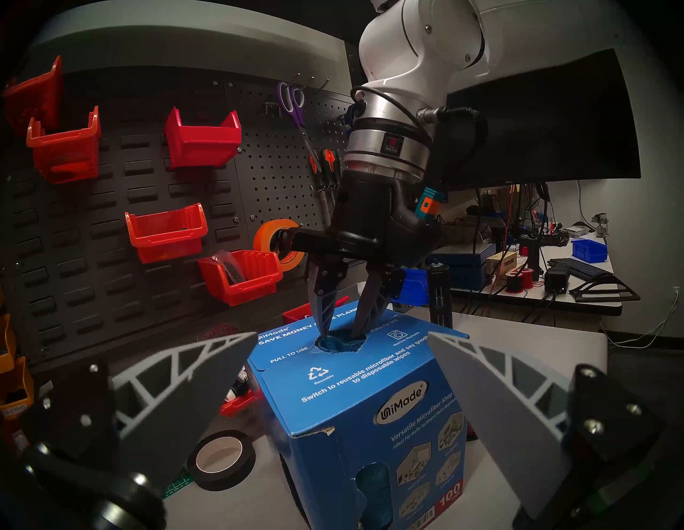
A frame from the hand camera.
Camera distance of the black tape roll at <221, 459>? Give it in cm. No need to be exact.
37 centimetres.
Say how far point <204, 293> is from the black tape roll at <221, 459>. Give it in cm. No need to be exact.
31 centimetres.
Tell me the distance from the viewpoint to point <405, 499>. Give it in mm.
212 millimetres.
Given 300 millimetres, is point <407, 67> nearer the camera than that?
Yes.
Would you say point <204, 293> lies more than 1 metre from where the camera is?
No.
